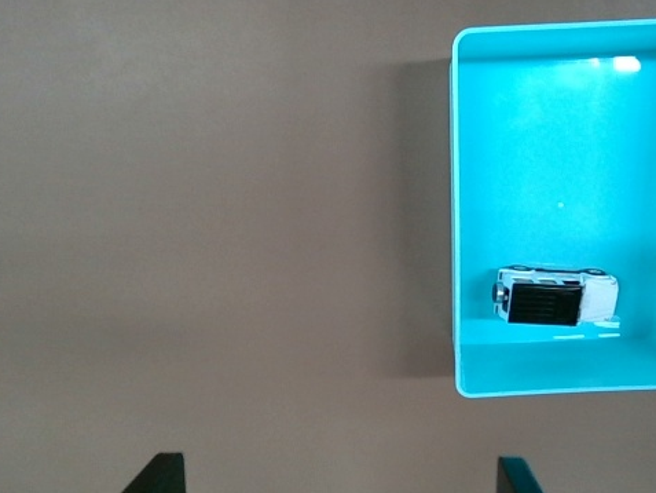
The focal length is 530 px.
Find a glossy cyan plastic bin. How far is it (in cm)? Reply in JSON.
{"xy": [598, 135], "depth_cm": 53.3}
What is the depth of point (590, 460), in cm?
63.1
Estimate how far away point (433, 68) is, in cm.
51.9
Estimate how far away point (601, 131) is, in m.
0.532
